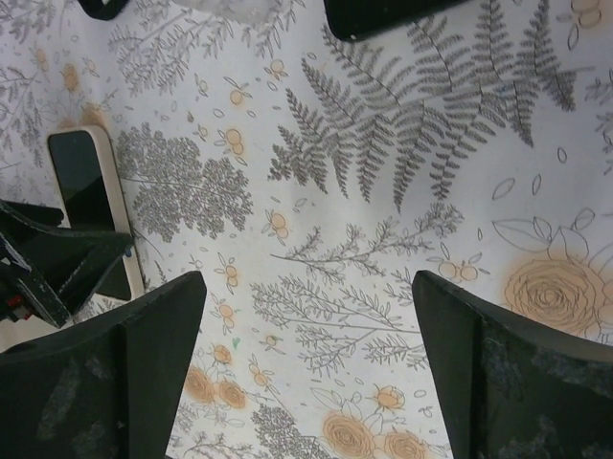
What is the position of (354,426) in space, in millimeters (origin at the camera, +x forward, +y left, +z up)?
(261, -31, -136)

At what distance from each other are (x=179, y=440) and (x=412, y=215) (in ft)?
1.14

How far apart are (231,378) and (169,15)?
269 millimetres

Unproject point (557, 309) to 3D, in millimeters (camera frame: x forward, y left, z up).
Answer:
(177, -118, -36)

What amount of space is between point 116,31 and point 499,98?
250 mm

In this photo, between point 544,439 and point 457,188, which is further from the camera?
point 457,188

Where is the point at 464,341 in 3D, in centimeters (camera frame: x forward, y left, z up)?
(10.2, -4.2, -3.0)

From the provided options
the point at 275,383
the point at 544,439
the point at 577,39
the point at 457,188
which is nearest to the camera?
the point at 544,439

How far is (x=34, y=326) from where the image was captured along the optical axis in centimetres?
39.6

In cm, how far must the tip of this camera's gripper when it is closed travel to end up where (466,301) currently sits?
6.3

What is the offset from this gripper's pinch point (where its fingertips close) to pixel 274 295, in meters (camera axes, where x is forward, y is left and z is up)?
(0.110, 0.023, -0.023)

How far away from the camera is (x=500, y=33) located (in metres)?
0.16

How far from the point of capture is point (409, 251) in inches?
8.02

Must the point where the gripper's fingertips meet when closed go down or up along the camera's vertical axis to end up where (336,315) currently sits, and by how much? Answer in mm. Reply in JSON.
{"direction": "down", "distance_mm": 33}

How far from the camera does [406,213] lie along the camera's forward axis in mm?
198

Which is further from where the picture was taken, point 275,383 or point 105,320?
point 275,383

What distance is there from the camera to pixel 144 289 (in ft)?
1.08

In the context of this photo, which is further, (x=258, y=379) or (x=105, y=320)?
(x=258, y=379)

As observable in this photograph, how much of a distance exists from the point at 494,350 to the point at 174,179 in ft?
0.80

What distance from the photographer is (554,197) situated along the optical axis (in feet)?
0.54

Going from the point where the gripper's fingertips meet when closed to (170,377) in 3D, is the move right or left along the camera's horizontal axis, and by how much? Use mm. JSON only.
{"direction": "left", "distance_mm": 41}

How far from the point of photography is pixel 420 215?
0.639 ft

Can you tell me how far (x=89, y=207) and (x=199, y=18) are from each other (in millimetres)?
183

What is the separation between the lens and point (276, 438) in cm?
30.7

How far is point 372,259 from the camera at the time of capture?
0.22m

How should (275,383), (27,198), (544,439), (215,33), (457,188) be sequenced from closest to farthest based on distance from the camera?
1. (544,439)
2. (457,188)
3. (215,33)
4. (275,383)
5. (27,198)

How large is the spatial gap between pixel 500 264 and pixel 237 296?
17.8 centimetres
